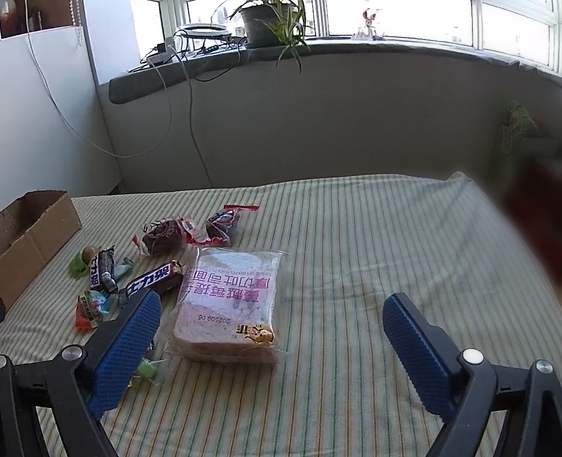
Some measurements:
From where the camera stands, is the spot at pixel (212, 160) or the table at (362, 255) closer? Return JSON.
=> {"result": "table at (362, 255)"}
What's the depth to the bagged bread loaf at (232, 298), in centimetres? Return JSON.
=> {"result_cm": 21.5}
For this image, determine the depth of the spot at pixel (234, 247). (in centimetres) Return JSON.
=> {"result_cm": 32.6}
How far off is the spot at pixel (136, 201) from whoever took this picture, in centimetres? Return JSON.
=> {"result_cm": 43.5}
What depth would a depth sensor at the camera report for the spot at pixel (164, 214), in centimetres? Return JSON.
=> {"result_cm": 39.3}
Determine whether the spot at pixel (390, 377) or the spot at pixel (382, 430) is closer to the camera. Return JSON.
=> {"result": "spot at pixel (382, 430)"}
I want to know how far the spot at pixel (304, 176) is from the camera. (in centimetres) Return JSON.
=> {"result_cm": 77.4}
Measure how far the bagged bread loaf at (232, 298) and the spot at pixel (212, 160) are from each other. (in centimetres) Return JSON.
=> {"result_cm": 61.3}
